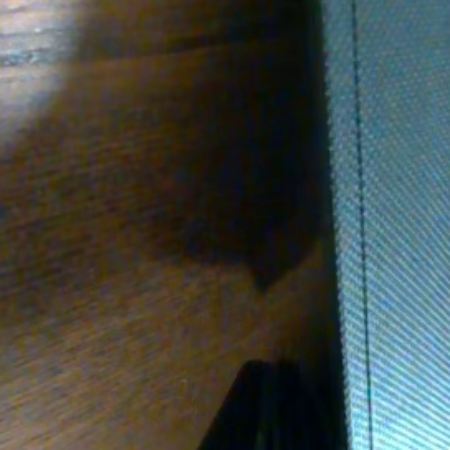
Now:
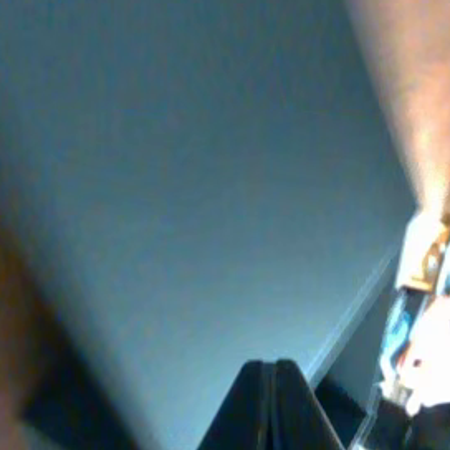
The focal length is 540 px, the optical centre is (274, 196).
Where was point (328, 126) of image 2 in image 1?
out of view
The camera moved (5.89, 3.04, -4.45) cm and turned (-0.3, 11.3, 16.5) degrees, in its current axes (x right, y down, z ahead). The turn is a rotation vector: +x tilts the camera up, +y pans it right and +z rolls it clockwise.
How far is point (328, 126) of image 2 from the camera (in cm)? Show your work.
Same point in image 1: out of view, so can't triangulate
Estimated depth ≈ 22.5 cm
